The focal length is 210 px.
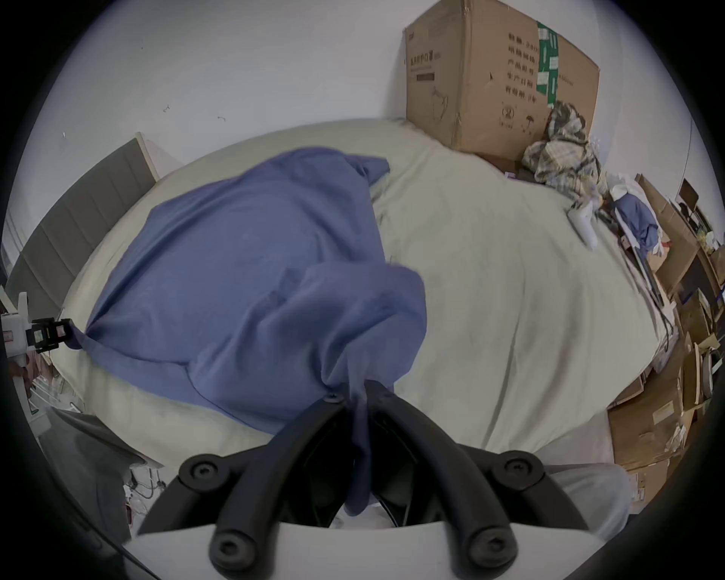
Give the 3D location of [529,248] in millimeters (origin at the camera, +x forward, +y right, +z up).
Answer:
(222, 217, 55)

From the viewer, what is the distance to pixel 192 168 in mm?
626

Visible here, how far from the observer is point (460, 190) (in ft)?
0.990

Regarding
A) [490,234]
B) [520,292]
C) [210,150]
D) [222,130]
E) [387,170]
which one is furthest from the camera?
[210,150]

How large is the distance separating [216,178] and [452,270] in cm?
59.3

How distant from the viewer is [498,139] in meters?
0.406

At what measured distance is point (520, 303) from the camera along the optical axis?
0.182 m

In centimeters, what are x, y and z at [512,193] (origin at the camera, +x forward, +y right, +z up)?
(31.1, 28.1, 18.3)

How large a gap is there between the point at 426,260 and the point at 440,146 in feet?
1.495

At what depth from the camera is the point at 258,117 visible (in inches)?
30.07

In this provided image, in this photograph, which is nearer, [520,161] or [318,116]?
[520,161]

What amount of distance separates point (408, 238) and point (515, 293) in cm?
13.4

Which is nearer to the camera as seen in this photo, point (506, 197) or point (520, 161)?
point (506, 197)

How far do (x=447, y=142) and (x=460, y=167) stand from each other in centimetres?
23.7

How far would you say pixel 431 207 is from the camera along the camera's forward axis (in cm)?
27.1

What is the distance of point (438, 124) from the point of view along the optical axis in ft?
1.835

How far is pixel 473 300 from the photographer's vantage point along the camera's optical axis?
189mm

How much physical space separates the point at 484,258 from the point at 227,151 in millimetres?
1009

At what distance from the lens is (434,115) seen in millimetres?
571

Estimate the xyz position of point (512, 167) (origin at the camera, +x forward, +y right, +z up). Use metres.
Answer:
(0.408, 0.391, 0.320)

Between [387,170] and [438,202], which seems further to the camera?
[387,170]

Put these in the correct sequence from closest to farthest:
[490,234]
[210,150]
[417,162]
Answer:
1. [490,234]
2. [417,162]
3. [210,150]

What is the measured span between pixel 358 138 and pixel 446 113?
0.302 m
